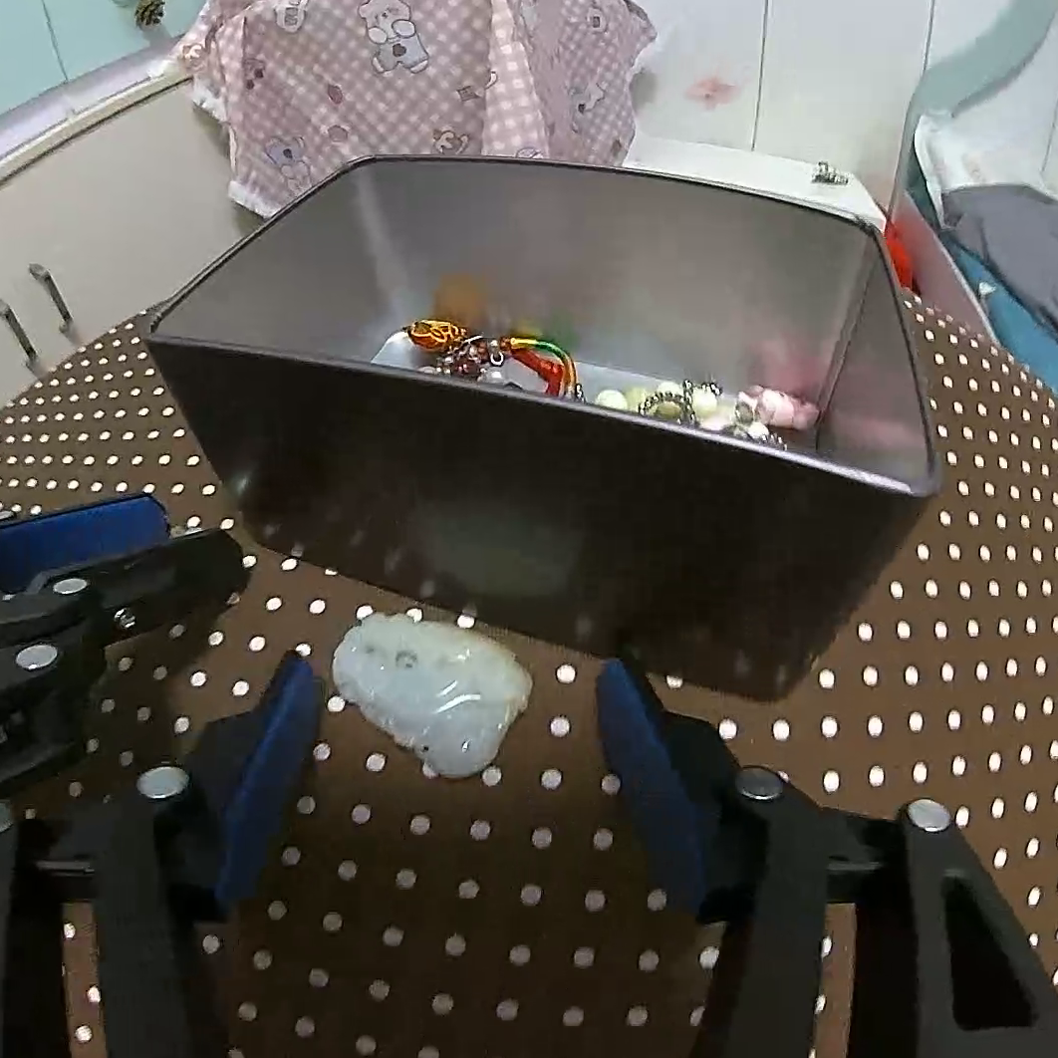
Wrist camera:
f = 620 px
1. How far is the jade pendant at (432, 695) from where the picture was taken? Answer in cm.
The jade pendant at (432, 695) sits about 12 cm away.
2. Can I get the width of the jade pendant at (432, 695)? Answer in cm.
3 cm, roughly.
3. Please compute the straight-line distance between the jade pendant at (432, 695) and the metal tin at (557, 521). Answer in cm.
About 5 cm.
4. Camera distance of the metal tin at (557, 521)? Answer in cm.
Close to 10 cm.
